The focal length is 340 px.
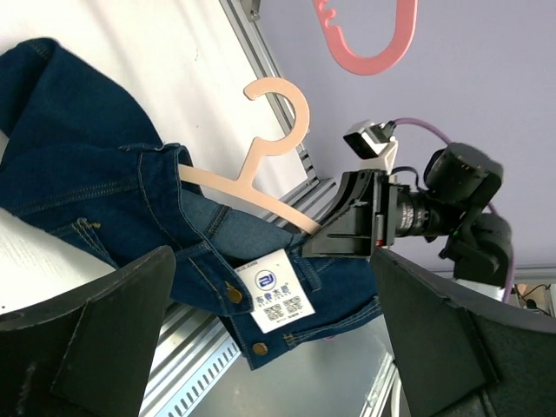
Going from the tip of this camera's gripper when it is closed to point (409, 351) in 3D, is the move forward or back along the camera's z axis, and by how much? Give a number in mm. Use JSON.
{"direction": "back", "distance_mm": 41}

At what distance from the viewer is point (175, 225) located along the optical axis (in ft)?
1.063

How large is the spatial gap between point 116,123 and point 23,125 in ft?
0.291

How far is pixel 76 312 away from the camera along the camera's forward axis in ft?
0.260

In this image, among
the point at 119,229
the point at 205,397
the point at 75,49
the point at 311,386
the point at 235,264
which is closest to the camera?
the point at 119,229

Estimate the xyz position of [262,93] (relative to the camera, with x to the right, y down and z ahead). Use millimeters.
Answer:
(-16, -114, 325)

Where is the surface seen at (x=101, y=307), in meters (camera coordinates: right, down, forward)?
(-0.046, 0.025, 0.087)

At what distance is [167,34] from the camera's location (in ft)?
1.783

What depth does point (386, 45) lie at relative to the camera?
0.639 metres

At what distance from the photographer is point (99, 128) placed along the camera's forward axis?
37.3cm

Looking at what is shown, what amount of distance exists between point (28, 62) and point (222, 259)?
29.5 centimetres

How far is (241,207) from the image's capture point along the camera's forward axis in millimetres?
606

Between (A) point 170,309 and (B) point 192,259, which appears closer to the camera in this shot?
(B) point 192,259

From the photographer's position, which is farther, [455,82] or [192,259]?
[455,82]

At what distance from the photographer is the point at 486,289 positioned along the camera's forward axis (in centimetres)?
39.9

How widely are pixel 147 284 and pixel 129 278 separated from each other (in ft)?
0.046

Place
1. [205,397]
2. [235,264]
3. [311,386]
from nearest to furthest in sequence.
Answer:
1. [235,264]
2. [205,397]
3. [311,386]

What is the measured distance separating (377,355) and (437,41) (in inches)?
29.52

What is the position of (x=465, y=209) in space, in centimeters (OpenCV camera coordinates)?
(22.1, -0.2, 40.0)

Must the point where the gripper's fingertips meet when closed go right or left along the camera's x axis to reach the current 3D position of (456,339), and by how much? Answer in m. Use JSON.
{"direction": "right", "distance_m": 0.044}

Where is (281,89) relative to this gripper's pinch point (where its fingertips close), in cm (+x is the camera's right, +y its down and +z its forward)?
(0.4, -13.7, 17.5)

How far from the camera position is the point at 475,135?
64.2 centimetres

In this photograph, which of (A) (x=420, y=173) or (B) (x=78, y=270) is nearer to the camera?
(B) (x=78, y=270)

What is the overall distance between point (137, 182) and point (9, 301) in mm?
187

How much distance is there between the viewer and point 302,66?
2.410 feet

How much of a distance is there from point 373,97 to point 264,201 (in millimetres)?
456

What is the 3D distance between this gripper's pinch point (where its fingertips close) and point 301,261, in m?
0.229
